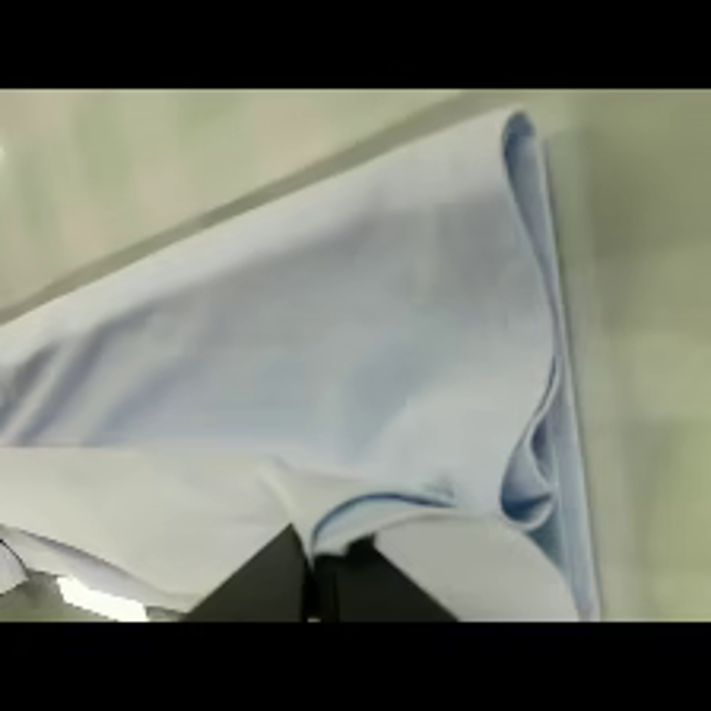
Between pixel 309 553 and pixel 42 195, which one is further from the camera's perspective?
pixel 42 195

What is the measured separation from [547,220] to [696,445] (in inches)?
2.74

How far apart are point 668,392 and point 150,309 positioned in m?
0.211

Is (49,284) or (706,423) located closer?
(706,423)

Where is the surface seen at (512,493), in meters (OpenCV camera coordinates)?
(0.061, 0.030, 0.219)

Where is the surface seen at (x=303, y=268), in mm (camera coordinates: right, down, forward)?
(-2, -44, 255)

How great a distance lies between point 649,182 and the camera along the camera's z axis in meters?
0.178

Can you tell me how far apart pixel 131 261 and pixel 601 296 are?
22.5cm

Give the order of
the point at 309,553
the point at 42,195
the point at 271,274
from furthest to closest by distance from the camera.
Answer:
the point at 42,195 > the point at 271,274 > the point at 309,553

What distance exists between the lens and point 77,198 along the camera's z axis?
0.366 m

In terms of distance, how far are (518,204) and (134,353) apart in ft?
0.651

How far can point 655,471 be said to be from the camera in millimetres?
195

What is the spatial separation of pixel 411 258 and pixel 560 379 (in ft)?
0.193

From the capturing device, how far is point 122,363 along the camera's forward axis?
0.347 m

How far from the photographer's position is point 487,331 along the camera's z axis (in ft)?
0.715

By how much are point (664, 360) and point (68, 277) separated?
30.9 cm

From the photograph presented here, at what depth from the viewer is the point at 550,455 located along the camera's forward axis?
21.1 centimetres

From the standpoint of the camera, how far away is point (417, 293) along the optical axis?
0.755ft

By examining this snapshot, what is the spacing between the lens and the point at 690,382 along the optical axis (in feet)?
0.601

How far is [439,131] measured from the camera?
0.212 m

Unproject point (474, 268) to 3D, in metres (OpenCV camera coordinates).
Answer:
(0.049, -0.037, 0.213)

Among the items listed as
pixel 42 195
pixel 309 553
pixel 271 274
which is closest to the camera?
pixel 309 553

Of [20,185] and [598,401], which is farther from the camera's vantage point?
[20,185]
